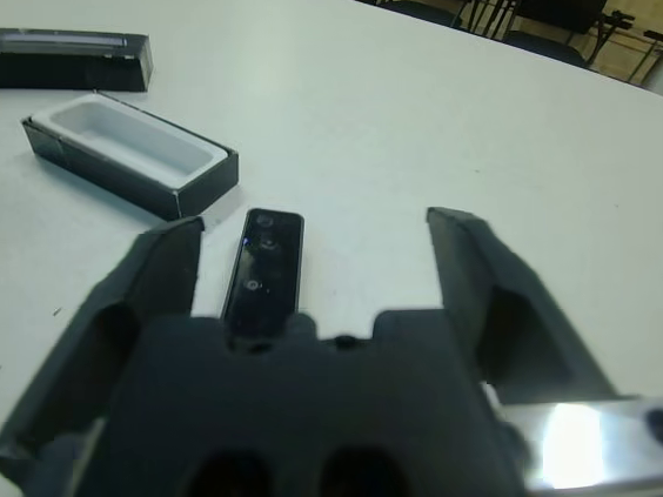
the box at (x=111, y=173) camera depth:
17.0 centimetres
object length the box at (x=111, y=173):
10.7 centimetres
